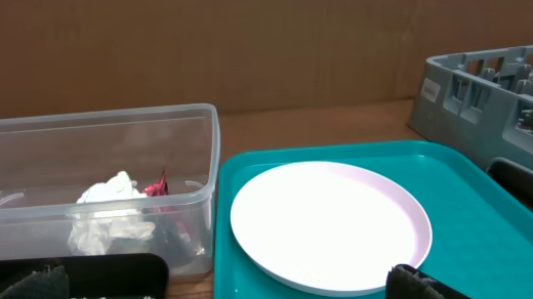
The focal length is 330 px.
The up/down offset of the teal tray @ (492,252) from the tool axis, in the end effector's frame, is 13 cm down.
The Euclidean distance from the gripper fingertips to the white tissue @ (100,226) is 19 cm.
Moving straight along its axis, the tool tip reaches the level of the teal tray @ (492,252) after 16 cm.
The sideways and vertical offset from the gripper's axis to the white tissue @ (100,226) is 10 cm to the left and 8 cm down.
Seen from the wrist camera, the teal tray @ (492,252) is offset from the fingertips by 24 cm to the right.
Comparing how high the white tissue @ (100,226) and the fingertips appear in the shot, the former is higher.
